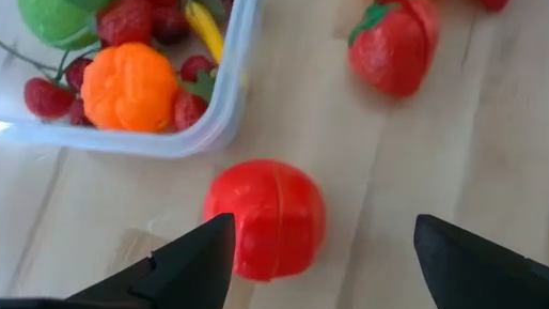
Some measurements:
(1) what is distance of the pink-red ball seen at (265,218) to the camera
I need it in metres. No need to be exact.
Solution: The camera is 0.14 metres from the pink-red ball seen at (265,218).
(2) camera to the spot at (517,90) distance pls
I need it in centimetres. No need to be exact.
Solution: Roughly 18 centimetres from the viewpoint.
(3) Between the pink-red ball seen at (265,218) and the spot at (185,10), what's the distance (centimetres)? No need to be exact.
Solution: 14 centimetres
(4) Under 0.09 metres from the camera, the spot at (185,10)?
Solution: No.
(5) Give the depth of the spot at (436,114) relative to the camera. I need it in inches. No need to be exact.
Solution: Close to 7 inches.
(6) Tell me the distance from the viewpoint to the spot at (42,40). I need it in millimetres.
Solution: Looks like 208 millimetres.
